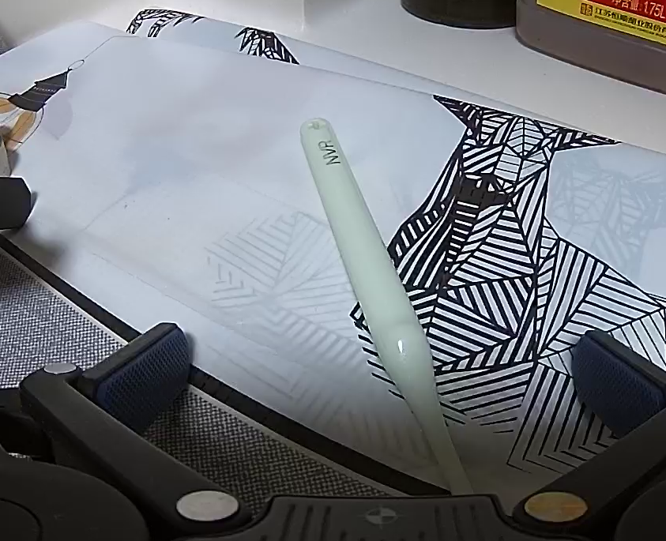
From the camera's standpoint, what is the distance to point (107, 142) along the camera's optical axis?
23.7 centimetres

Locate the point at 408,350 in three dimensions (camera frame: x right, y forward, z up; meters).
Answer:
(0.019, 0.153, -0.021)

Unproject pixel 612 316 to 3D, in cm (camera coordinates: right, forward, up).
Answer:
(7.6, 15.1, -1.4)

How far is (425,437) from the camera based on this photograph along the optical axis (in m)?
0.137

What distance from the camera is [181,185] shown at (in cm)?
21.1

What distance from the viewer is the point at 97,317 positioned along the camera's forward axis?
168 millimetres

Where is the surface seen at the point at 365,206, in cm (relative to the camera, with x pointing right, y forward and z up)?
(1.0, 19.1, 2.1)

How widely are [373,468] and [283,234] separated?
83mm

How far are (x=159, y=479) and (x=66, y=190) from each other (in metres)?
0.179

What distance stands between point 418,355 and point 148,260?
0.090 meters

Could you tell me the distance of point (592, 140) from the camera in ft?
0.626

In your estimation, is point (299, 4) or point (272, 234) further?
point (299, 4)

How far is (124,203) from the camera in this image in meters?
0.207

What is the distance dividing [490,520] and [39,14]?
378 millimetres

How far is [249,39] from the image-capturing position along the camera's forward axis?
292mm

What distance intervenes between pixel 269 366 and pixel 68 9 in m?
0.307

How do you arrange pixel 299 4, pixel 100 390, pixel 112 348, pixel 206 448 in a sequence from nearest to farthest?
pixel 100 390 < pixel 206 448 < pixel 112 348 < pixel 299 4

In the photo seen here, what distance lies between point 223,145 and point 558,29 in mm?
189

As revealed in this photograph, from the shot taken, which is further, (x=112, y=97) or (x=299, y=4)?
(x=299, y=4)

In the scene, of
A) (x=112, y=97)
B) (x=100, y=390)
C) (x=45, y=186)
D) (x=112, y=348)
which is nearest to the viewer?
(x=100, y=390)

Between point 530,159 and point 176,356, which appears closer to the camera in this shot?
point 176,356

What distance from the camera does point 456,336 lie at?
0.156m

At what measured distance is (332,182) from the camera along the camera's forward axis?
199mm
